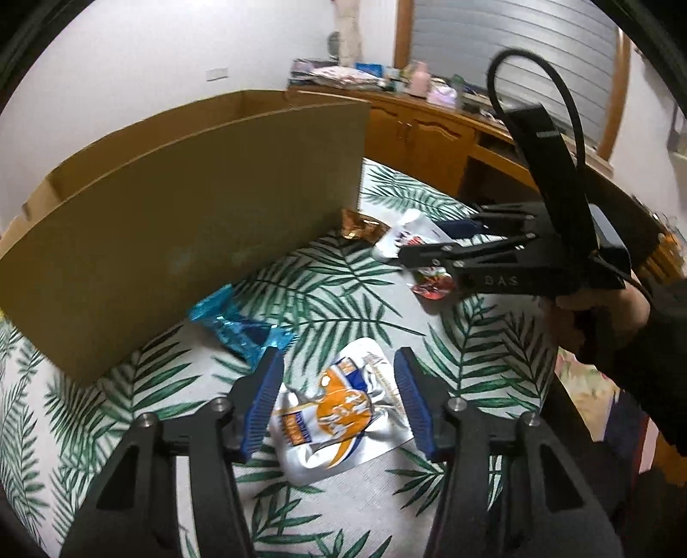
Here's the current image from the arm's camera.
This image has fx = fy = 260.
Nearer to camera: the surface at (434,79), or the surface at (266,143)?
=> the surface at (266,143)
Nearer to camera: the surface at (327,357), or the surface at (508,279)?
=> the surface at (508,279)
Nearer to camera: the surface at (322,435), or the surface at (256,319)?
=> the surface at (322,435)
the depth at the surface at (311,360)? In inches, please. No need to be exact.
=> about 6 inches
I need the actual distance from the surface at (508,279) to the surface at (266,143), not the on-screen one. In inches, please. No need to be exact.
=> about 6 inches
